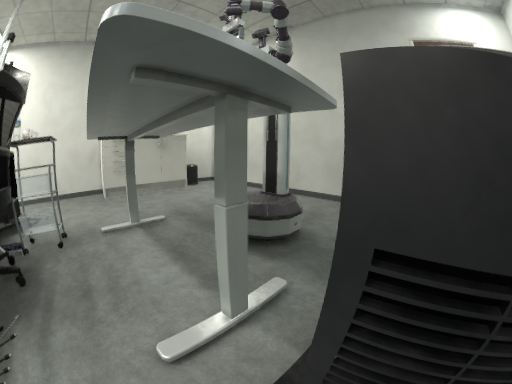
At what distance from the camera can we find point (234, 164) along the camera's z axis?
19.19 inches

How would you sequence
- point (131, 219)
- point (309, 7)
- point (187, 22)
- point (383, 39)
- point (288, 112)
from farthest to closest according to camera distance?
point (309, 7) > point (383, 39) > point (131, 219) > point (288, 112) > point (187, 22)

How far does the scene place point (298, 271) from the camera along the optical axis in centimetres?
91.1

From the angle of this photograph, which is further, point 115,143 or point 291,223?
point 115,143

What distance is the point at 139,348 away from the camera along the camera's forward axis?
400 millimetres

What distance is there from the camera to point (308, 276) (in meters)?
0.863

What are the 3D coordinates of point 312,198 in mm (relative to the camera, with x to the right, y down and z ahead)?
(752, 87, 2582)

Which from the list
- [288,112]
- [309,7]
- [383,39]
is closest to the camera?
[288,112]

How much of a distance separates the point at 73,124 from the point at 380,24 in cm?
461.0

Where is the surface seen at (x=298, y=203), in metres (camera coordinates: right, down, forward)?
(0.294, 0.080, 1.357)

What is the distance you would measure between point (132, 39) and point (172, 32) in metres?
0.063

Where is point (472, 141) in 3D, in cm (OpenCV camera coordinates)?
(8.2, -1.9, 4.1)

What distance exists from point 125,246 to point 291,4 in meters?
3.242

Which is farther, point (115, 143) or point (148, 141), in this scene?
point (148, 141)

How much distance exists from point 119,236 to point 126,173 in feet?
1.568

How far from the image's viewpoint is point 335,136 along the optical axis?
7.580 ft

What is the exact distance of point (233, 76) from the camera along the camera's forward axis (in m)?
0.385

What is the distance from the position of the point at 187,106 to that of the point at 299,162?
2.304 metres

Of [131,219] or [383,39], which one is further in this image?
[383,39]

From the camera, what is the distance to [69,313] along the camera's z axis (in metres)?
0.419

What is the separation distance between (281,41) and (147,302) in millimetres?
1467

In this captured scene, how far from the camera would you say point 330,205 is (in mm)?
2211

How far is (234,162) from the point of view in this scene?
1.597 feet
